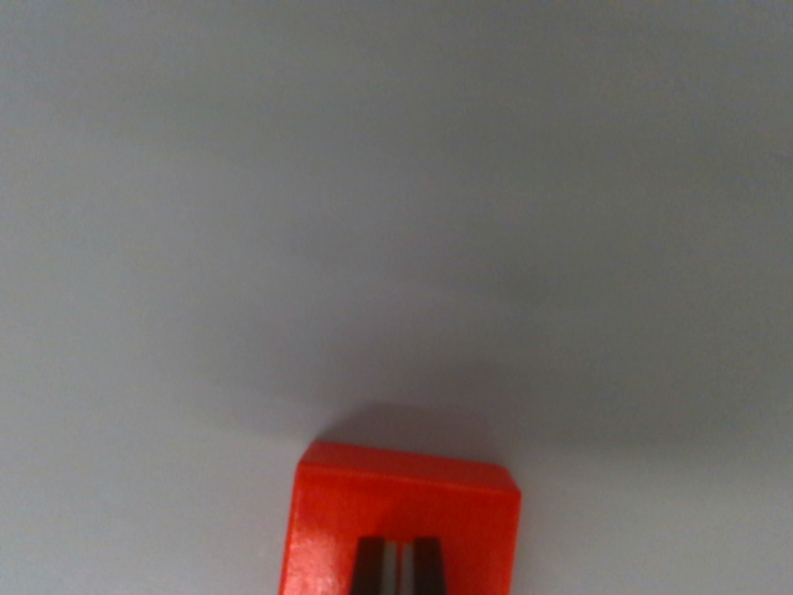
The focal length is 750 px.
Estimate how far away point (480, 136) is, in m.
0.162
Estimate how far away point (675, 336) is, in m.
0.164
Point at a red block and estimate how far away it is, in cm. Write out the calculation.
Position in the image: (403, 515)
Opposite edges: (290, 516), (514, 545)
Span in pixels = sqrt((514 - 290)^2 + (545 - 516)^2) = 226 px
Physical span ≈ 4.3 cm
Depth = focal length * physical span / span in pixels = 750 * 4.3 / 226 = 14.3 cm
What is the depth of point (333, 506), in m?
0.144
